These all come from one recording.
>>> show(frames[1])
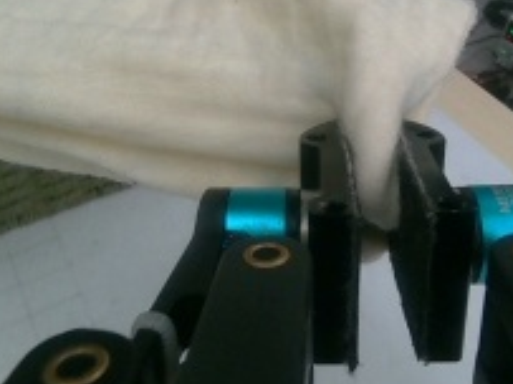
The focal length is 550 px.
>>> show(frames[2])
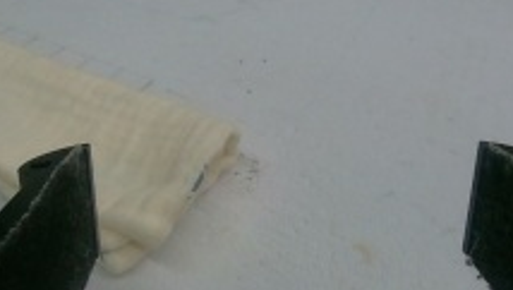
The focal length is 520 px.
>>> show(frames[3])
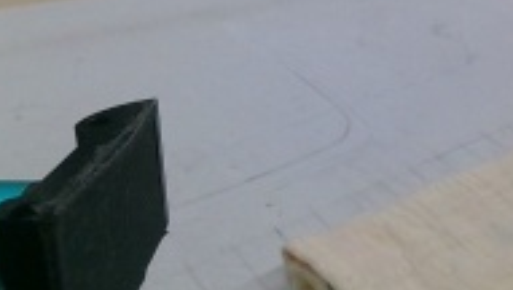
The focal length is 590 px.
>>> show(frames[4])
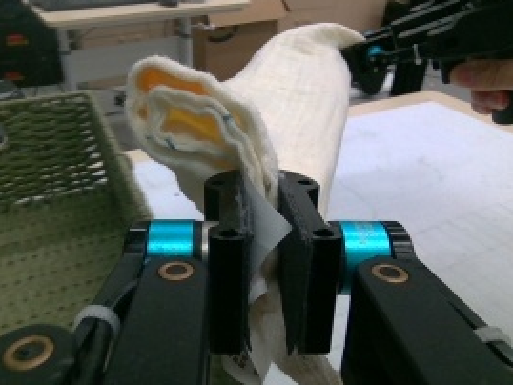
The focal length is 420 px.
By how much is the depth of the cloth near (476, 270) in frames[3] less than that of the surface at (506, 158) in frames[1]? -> 15.9 cm
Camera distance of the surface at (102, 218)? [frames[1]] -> 31.6 cm
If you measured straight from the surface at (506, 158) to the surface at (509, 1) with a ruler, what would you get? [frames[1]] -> 175.3 cm
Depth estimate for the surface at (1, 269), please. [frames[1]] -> 29.3 cm
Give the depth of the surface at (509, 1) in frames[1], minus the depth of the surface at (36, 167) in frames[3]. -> 155.3 cm
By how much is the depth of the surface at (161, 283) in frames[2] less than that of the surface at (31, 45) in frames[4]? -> 223.9 cm
